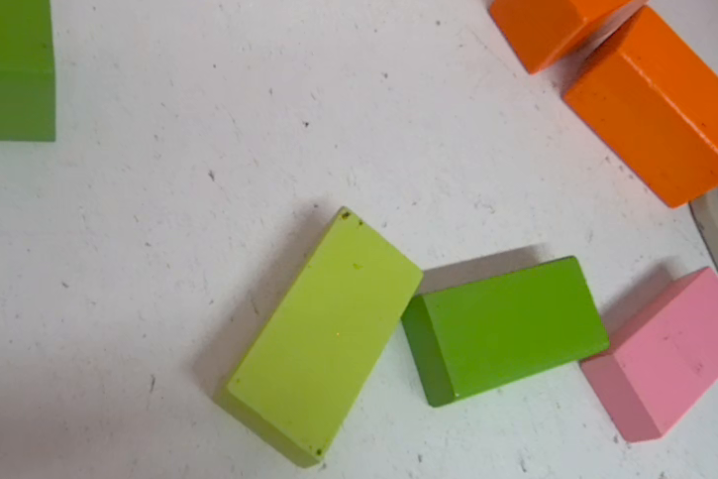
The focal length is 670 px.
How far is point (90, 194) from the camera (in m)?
0.173
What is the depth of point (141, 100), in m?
0.186
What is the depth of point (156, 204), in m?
0.179
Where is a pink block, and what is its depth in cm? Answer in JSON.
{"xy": [680, 344], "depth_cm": 21.3}
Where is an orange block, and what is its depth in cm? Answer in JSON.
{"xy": [648, 96], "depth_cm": 22.8}
